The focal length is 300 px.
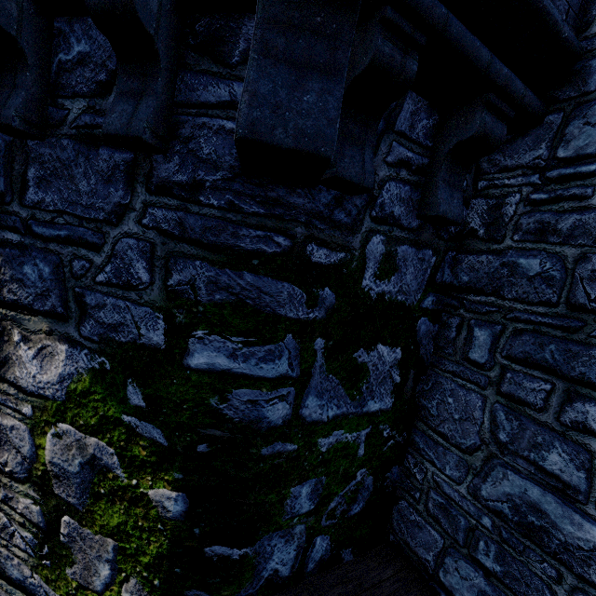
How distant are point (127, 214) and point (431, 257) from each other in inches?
95.9

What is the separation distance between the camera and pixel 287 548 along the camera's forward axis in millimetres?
2502

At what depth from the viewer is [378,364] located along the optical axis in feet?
8.48

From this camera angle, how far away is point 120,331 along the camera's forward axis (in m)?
2.14

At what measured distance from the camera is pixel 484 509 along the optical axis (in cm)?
240

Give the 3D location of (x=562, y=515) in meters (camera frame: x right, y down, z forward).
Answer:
(1.77, 1.46, 2.00)

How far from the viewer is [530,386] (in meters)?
2.21

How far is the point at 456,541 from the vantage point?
101 inches

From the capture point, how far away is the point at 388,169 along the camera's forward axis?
2.20 meters

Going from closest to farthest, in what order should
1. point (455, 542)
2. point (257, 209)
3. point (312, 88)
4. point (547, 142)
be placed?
point (312, 88) → point (257, 209) → point (547, 142) → point (455, 542)

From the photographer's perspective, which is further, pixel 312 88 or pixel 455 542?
pixel 455 542

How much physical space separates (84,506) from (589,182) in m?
4.44

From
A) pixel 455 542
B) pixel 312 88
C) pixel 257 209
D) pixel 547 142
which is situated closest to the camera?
pixel 312 88

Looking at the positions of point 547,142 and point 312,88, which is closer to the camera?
point 312,88

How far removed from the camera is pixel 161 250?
2.00 m

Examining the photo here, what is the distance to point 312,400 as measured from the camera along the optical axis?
7.56 feet

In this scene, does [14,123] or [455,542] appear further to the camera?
[455,542]

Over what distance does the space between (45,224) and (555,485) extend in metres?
4.11

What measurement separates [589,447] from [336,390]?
1650 mm

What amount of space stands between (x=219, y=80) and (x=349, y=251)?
1.35 m

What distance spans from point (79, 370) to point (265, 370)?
57.4 inches

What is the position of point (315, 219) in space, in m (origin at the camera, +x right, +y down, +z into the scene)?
(0.12, -0.53, 1.99)

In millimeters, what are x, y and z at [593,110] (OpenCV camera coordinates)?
(2035, -1291, 2051)
